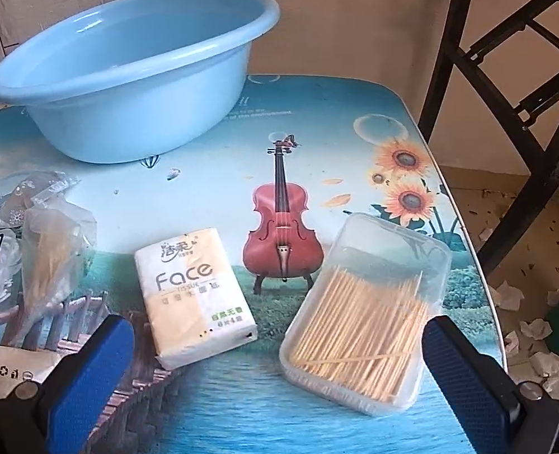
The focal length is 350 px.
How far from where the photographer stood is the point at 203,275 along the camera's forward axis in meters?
0.163

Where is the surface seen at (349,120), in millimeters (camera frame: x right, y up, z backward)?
(63, 96, -292)

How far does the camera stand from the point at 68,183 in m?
0.217

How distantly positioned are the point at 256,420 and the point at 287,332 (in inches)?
1.84

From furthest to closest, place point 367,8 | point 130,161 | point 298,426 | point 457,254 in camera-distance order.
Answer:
point 367,8
point 130,161
point 457,254
point 298,426

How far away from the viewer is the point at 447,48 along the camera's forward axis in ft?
1.816

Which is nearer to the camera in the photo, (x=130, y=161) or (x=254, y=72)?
(x=130, y=161)

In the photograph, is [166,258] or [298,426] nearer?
[298,426]

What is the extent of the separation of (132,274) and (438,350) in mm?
166

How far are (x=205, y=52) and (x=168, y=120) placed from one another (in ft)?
0.208

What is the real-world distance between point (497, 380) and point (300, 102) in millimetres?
292

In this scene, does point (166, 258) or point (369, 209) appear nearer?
point (166, 258)

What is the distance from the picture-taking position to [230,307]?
0.152 m

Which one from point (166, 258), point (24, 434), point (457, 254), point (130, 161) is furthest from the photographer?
point (130, 161)

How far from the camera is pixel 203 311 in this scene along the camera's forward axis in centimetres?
15.0

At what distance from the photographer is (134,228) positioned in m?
0.210

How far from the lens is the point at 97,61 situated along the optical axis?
0.310 meters

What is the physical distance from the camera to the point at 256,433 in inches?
5.28

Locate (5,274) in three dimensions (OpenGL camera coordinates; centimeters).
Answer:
(-17.0, -3.1, -16.2)

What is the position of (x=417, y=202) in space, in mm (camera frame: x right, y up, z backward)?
(97, 17, -227)

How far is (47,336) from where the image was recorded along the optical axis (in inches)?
6.21

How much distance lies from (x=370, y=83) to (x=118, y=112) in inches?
10.40

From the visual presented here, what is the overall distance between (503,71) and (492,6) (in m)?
0.184
